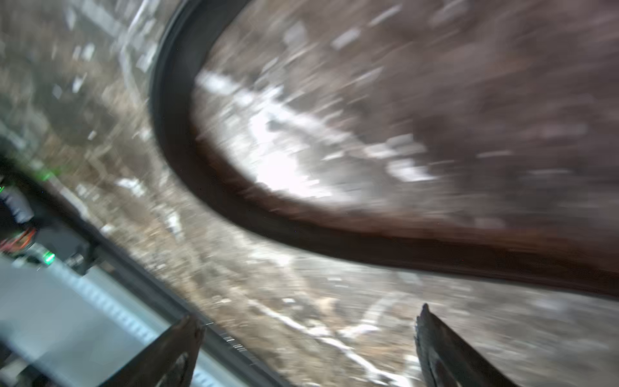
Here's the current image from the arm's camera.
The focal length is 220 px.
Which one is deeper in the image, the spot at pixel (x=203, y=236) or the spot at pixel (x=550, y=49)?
the spot at pixel (x=203, y=236)

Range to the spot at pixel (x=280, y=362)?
about 0.238m

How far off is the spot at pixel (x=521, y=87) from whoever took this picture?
about 0.107m

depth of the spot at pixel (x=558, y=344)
about 0.152m

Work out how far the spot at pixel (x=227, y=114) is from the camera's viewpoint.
about 0.149m

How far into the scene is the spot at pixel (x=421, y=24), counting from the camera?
about 0.107m

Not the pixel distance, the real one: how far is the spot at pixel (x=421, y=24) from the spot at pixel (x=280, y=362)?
about 0.293m

